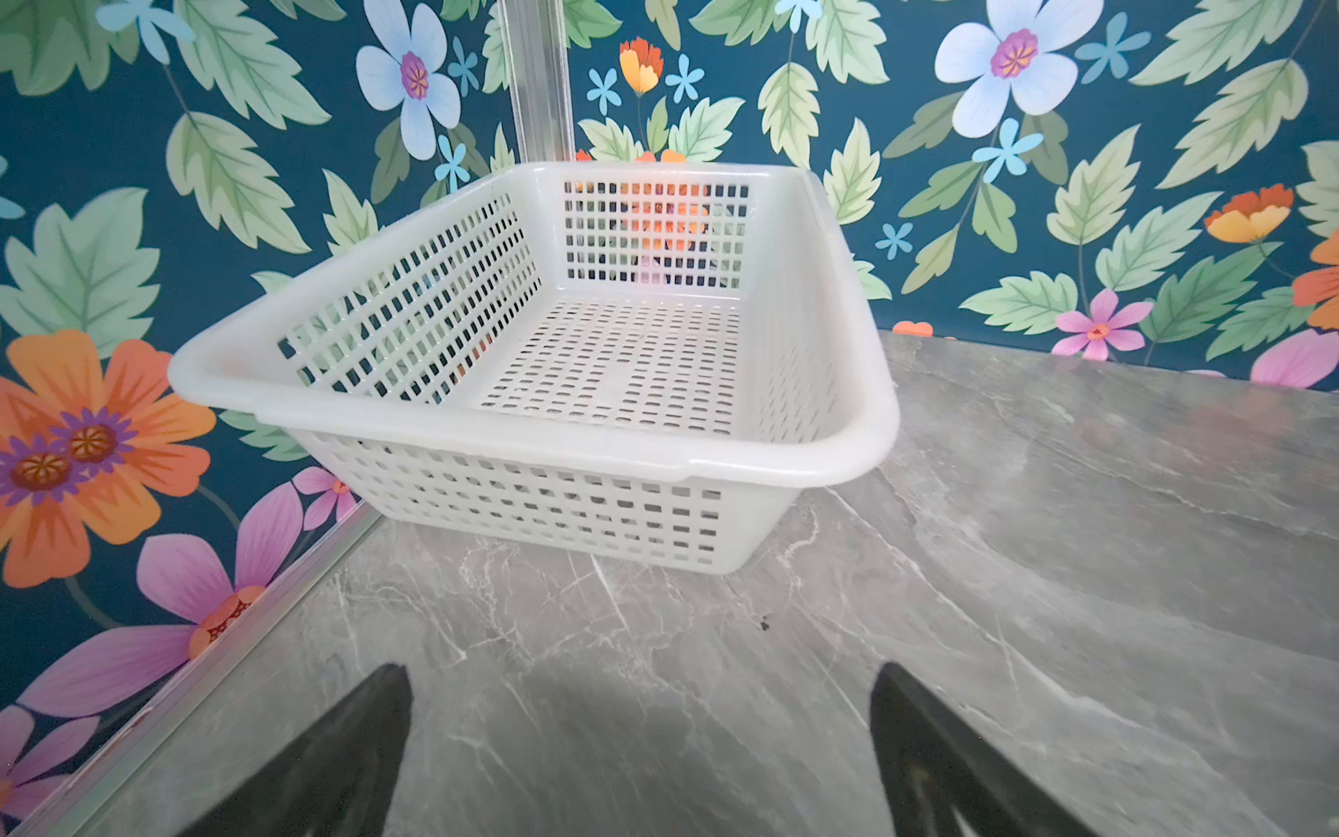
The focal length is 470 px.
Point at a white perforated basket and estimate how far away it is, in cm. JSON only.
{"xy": [588, 364], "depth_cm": 35.7}
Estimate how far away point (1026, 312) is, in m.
0.388
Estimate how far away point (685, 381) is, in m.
0.335
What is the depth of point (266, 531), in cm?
27.5
